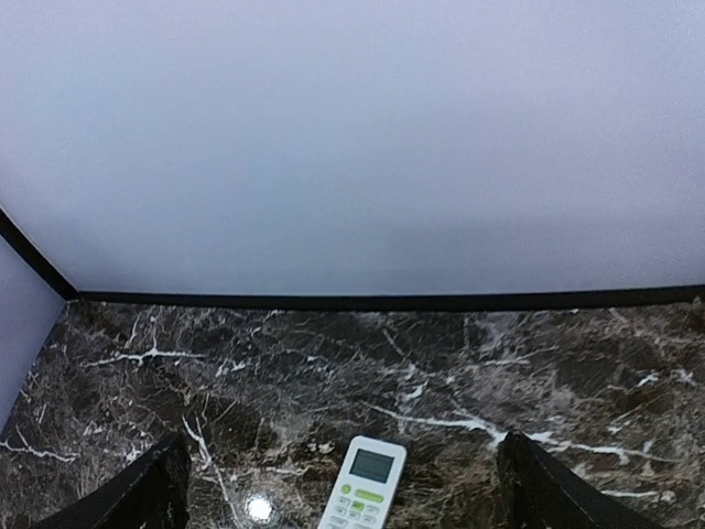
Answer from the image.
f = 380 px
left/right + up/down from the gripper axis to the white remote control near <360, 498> 0.6 inches to the right; 9.0 inches down
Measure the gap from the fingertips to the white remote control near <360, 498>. 10.1 inches
